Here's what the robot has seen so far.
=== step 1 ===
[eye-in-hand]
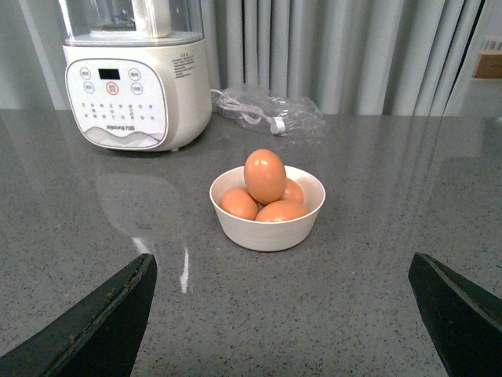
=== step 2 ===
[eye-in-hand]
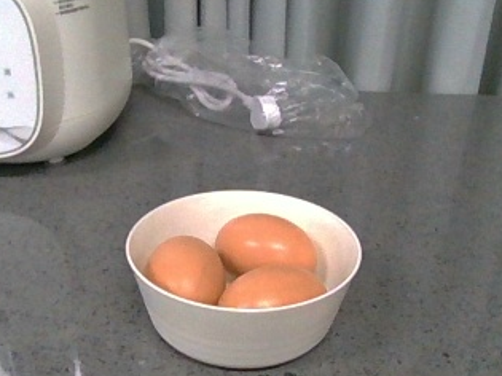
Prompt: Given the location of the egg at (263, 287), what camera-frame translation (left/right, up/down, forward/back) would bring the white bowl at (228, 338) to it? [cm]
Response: 1.6cm right, 2.3cm up, 0.6cm forward

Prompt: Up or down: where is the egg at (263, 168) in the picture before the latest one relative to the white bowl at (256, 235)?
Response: up

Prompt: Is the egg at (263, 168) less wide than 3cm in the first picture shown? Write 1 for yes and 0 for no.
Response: 0

